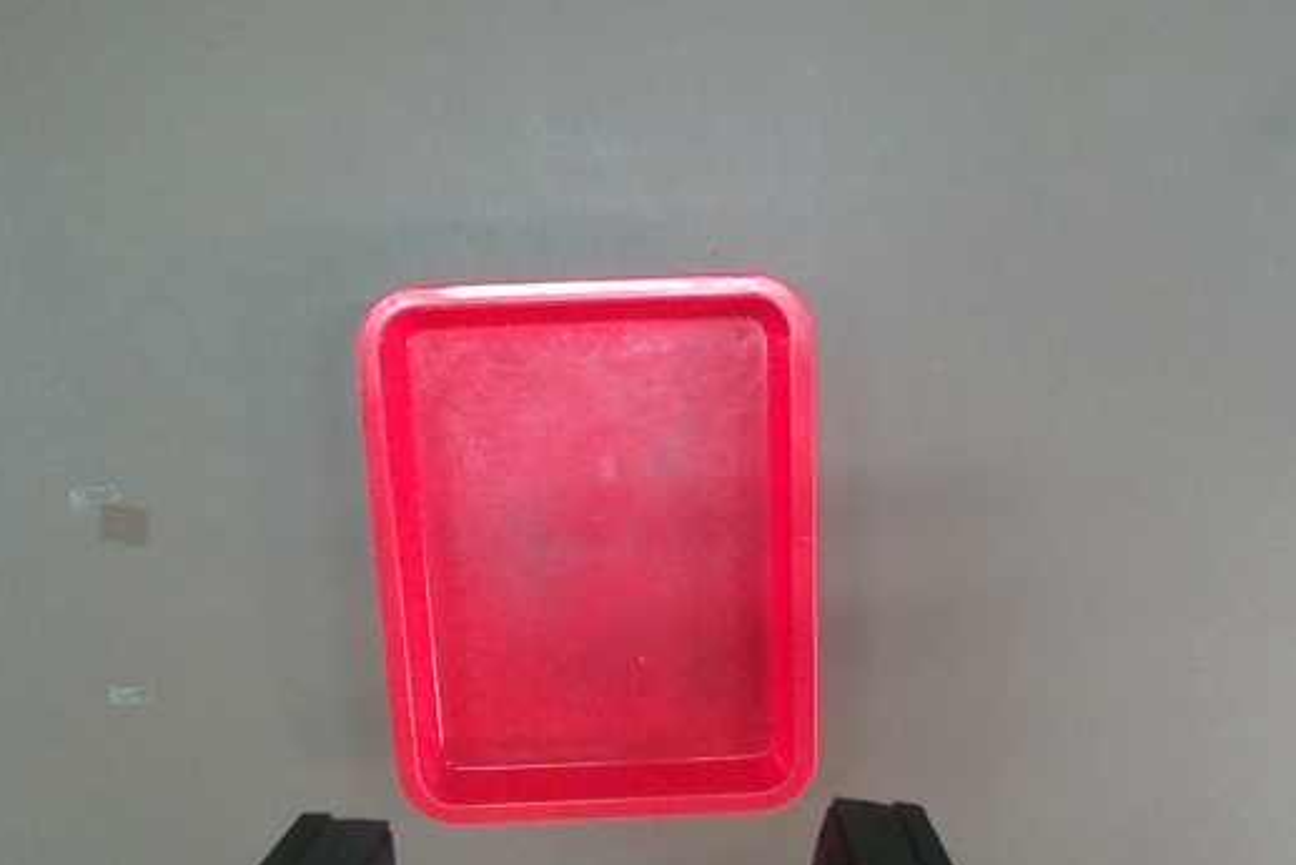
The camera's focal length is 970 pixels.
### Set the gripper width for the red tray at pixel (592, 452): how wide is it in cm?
26.3

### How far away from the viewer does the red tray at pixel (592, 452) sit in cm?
60.0

